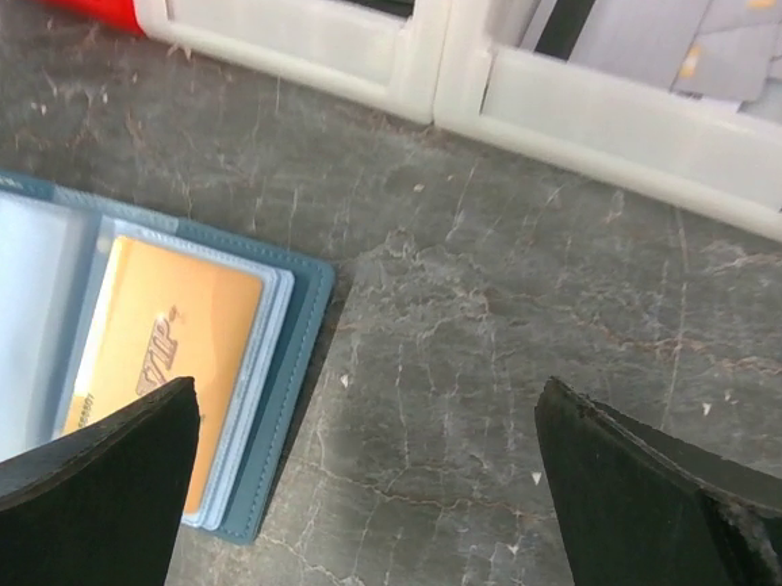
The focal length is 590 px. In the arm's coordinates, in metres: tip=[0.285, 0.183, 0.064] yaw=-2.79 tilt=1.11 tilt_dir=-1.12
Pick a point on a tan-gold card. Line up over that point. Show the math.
Tan-gold card: at (175, 313)
Spot straight below the gripper: (401, 403)
Gap right in the image ≈ -0.072 m
Gap up in the image ≈ 0.028 m
Image right, in the arm's axes = (cos(yaw), sin(yaw)) = (cos(-2.79), sin(-2.79)) = (-0.939, -0.344)
Image up, in the arm's axes = (-sin(yaw), cos(yaw)) = (0.344, -0.939)
Move = gap right * image right + gap up * image up = -0.072 * (-0.939, -0.344) + 0.028 * (0.344, -0.939) = (0.077, -0.002) m
New position = tip + move = (0.285, 0.183) + (0.077, -0.002) = (0.362, 0.181) m
Distance to move = sqrt(0.077^2 + (-0.002)^2) = 0.077 m
Lined up before moving (within 0.02 m)? 0.077 >= 0.02, so no
